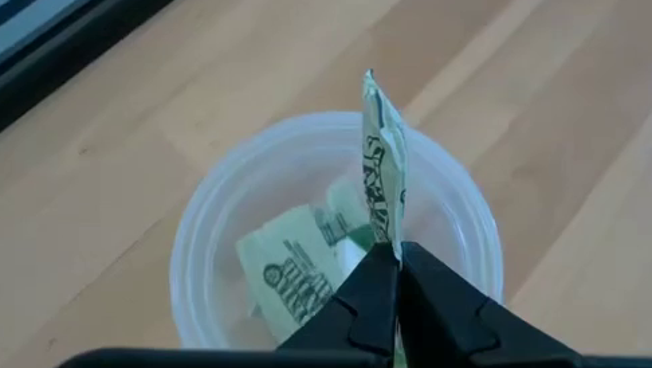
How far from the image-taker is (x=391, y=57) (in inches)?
9.09

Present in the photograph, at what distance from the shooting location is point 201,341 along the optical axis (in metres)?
0.13

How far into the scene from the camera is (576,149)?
206 mm

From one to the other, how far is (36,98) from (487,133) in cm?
23.1

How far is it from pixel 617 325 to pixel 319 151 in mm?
143

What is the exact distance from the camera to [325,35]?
0.782 ft

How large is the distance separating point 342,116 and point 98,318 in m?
0.13

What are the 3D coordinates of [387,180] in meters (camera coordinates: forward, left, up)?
(0.098, -0.014, 0.001)

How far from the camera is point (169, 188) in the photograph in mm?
207

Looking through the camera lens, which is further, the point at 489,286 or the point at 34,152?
the point at 34,152

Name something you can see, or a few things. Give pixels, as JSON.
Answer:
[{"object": "clear plastic cup", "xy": [224, 231]}]

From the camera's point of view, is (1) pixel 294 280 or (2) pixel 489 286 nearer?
(2) pixel 489 286

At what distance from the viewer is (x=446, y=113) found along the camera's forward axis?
0.710ft

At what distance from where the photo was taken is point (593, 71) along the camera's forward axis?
0.22 metres

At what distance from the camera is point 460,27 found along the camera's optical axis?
0.24 meters

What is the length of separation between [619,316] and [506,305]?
0.05 metres

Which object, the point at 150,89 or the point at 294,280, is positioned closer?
the point at 294,280

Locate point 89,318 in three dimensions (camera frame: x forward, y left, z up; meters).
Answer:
(0.185, 0.100, -0.057)
